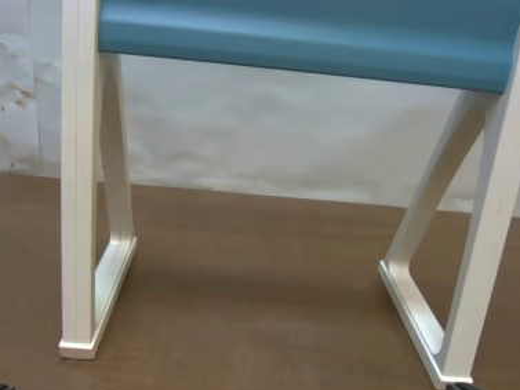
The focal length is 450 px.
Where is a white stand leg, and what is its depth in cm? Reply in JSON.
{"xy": [91, 115], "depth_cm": 28.5}
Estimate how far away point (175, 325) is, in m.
0.380
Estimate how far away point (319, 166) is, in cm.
62.1
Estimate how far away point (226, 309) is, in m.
0.405
